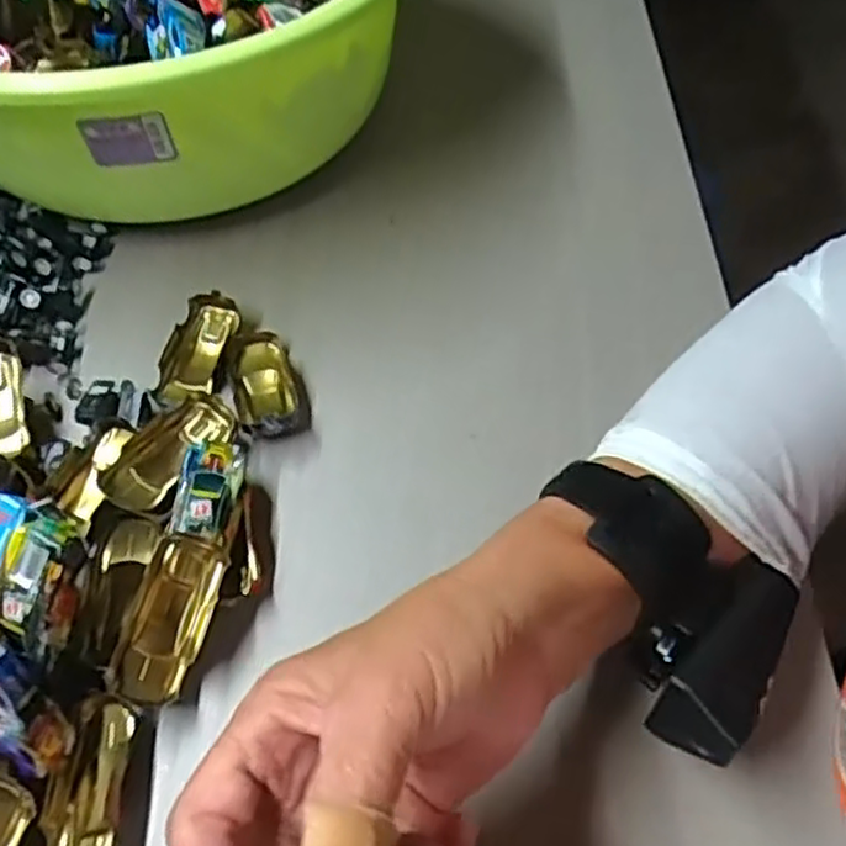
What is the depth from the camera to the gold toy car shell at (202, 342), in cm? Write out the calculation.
Edge pixels: (219, 292), (169, 408)
True size across the view ≈ 6.3 cm
Size in the image = √((219 - 169)² + (408 - 292)²) = 126 px
Focal length ≈ 890 px
Distance from the camera = focal length · true size / size in the image = 890 · 6.3 / 126 = 44.5 cm
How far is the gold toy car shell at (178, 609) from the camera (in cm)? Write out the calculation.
Edge pixels: (198, 537), (138, 704)
True size across the view ≈ 6.9 cm
Size in the image = √((198 - 138)² + (704 - 537)²) = 177 px
Distance from the camera = focal length · true size / size in the image = 890 · 6.9 / 177 = 34.7 cm
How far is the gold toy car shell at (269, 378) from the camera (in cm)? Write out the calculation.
Edge pixels: (252, 330), (282, 438)
True size across the view ≈ 5.4 cm
Size in the image = √((282 - 252)² + (438 - 330)²) = 112 px
Distance from the camera = focal length · true size / size in the image = 890 · 5.4 / 112 = 42.9 cm
